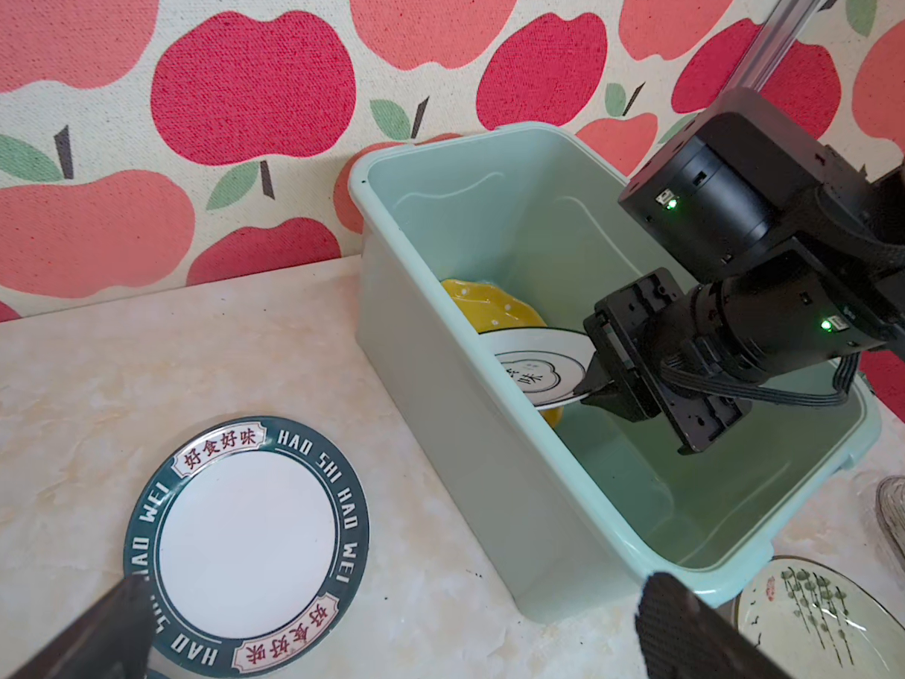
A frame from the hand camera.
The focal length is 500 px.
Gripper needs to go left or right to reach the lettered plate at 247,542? left
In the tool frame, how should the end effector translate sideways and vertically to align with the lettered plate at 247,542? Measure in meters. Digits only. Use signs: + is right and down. [-0.115, 0.242]
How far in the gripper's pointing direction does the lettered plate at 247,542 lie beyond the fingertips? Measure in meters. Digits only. 0.217
